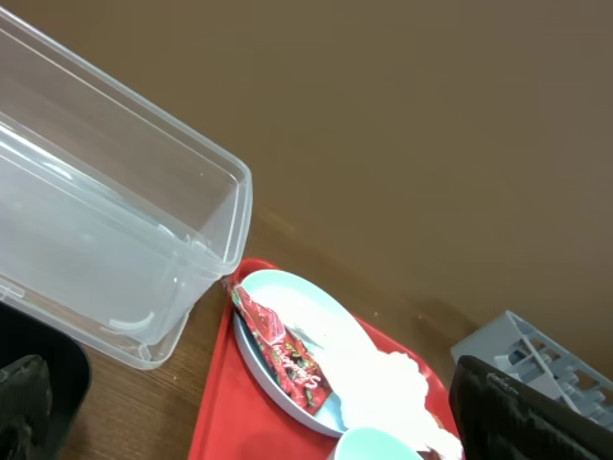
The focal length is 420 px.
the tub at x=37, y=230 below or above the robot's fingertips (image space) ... above
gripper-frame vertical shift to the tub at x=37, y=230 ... 4 centimeters down
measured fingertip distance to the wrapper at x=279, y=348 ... 27 centimeters
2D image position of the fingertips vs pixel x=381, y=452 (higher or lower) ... higher
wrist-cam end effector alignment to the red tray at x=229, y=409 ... 2 centimeters left / 18 centimeters down
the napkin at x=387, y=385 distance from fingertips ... 31 centimeters
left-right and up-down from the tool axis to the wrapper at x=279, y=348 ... 2 centimeters right / 17 centimeters down
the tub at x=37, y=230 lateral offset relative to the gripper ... 13 centimeters left
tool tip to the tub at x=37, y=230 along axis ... 15 centimeters
